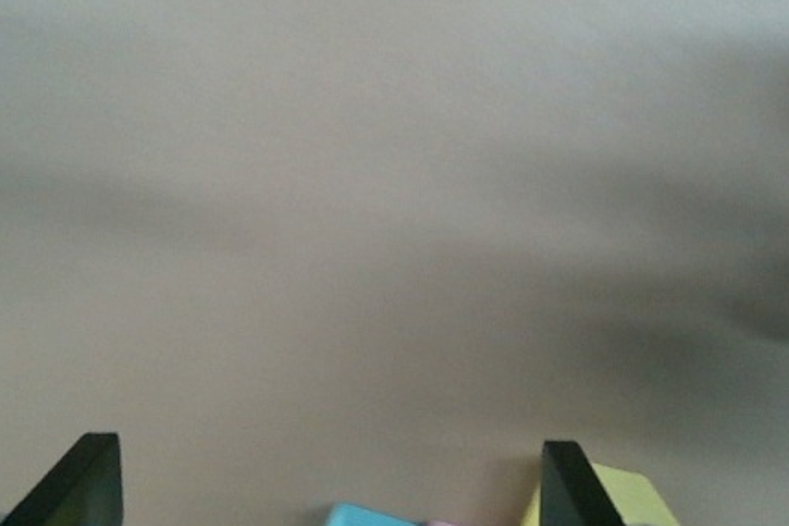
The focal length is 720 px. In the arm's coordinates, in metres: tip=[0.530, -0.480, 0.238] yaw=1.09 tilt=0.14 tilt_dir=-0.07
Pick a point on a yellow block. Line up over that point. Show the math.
Yellow block: at (631, 491)
Where the gripper would land: (334, 225)
Offset right in the image ~ 0.175 m
Offset up in the image ~ -0.169 m
Image right, in the arm's axes = (cos(yaw), sin(yaw)) = (cos(1.09), sin(1.09)) = (0.462, 0.887)
Image up, in the arm's axes = (-sin(yaw), cos(yaw)) = (-0.887, 0.462)
Move = offset right * image right + offset up * image up = 0.175 * (0.462, 0.887) + (-0.169) * (-0.887, 0.462) = (0.231, 0.077) m
Goal = tip + move = (0.530, -0.480) + (0.231, 0.077) = (0.761, -0.403) m
Length of the move = sqrt(0.231**2 + 0.077**2) = 0.243 m
Lined up before the move (within 0.02 m)? 0.243 >= 0.02, so no
